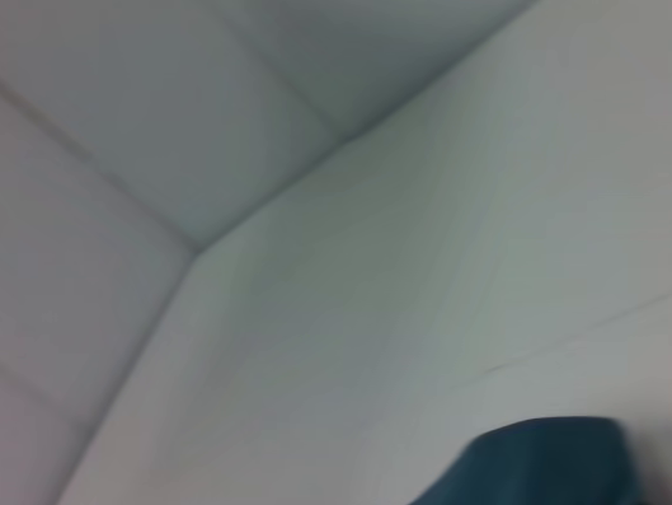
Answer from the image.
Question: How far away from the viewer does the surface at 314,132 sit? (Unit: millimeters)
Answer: 1108 mm

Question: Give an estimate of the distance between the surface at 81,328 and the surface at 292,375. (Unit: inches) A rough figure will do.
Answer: 21 in

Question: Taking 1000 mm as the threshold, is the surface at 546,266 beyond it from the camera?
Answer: No

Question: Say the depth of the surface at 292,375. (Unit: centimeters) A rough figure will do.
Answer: 72 cm

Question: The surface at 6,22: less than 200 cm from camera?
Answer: Yes

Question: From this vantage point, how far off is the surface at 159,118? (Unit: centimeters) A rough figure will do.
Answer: 117 cm

